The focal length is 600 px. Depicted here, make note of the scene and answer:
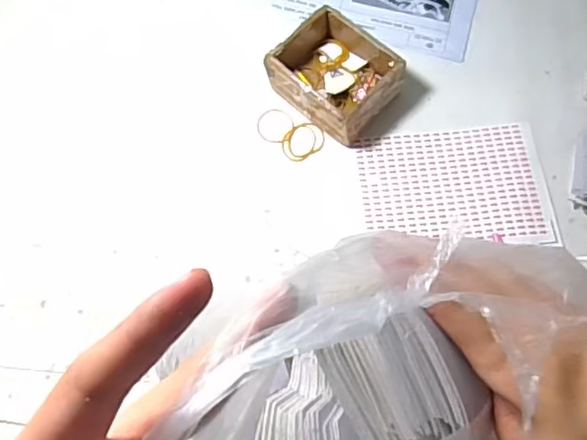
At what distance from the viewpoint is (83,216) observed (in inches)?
25.30

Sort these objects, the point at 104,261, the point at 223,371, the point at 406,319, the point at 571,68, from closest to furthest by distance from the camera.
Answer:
the point at 223,371 → the point at 406,319 → the point at 104,261 → the point at 571,68

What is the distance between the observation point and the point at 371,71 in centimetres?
68.4

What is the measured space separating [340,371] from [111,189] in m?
0.40

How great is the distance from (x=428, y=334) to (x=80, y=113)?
525 mm

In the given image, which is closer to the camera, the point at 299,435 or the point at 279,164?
the point at 299,435

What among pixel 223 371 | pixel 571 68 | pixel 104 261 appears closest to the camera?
pixel 223 371

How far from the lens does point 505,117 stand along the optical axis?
2.211 ft

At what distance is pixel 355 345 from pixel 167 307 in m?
0.19

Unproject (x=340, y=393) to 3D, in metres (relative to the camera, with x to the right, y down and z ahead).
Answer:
(0.028, 0.101, 0.358)

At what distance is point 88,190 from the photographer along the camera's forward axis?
658 millimetres

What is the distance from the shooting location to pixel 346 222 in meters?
0.63

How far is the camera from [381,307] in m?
0.22

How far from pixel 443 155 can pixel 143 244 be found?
0.34 metres

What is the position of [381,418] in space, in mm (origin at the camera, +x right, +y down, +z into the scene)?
(51, 112, 350)

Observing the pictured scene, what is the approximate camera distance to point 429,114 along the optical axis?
0.68 metres

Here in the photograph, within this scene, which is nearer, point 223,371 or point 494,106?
point 223,371

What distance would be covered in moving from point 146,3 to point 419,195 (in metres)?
0.42

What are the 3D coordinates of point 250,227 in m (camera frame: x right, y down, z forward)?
(-0.045, 0.006, 0.636)

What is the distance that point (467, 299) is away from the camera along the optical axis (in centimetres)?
28.7

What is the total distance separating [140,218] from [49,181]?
11.4cm

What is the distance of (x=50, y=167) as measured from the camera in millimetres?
671

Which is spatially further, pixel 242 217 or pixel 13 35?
pixel 13 35
